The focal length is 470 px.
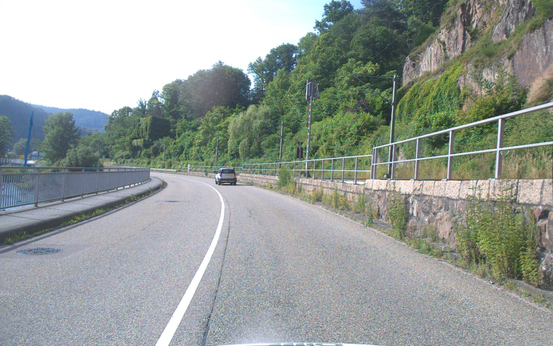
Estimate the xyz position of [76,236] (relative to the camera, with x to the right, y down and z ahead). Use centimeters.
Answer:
(-473, 146, 1075)

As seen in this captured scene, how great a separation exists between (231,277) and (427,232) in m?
5.20

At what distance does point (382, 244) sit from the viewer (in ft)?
32.1

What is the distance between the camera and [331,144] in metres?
54.9

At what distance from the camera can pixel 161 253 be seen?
8686mm

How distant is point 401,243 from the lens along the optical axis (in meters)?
10.1

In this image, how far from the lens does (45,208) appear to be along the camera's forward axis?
14.7 m

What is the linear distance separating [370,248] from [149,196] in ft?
61.5

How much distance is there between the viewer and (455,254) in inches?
319

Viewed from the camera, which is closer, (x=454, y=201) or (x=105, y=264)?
(x=105, y=264)

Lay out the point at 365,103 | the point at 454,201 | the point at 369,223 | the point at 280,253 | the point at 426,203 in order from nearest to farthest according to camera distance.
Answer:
the point at 280,253
the point at 454,201
the point at 426,203
the point at 369,223
the point at 365,103

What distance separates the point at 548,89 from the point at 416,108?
1125 inches

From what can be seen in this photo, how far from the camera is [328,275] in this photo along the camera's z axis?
685 centimetres

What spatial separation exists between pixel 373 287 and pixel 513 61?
32.4m

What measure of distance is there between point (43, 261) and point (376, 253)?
5.87 m

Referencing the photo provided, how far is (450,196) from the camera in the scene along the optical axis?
31.2ft

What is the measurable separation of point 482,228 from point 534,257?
3.60ft

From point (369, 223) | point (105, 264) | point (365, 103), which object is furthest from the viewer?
point (365, 103)

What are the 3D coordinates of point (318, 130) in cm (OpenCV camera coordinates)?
(498, -506, 6222)

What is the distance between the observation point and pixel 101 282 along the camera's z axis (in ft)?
21.1

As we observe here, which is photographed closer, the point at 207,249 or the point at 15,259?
the point at 15,259

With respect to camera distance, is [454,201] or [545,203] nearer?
[545,203]

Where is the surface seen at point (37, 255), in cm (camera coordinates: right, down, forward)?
(-435, 146, 832)
